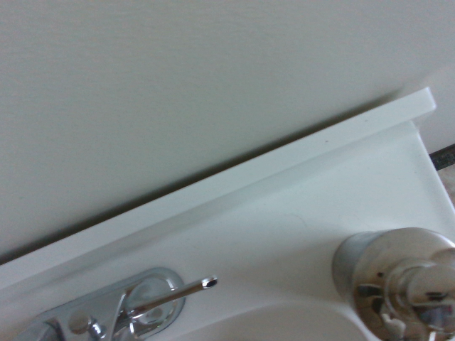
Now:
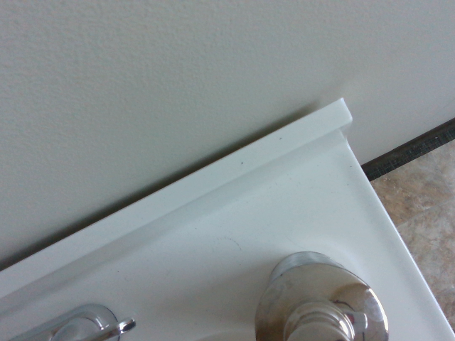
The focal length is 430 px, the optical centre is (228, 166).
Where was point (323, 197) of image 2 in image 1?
[390, 183]
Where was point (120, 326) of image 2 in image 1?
[203, 282]
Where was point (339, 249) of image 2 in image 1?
hidden
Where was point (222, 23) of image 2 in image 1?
out of view
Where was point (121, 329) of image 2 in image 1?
[204, 285]
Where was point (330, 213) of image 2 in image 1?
[396, 198]
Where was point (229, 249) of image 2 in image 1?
[296, 225]
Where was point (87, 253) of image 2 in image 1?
[167, 217]
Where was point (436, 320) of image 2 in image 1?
out of view
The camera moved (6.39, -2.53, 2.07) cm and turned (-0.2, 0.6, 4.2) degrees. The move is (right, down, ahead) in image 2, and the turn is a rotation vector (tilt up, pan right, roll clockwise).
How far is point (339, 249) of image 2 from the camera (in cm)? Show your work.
In image 1: hidden, so can't triangulate
Depth ≈ 38.9 cm
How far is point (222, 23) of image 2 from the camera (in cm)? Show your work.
In image 1: out of view, so can't triangulate
Depth ≈ 20.0 cm
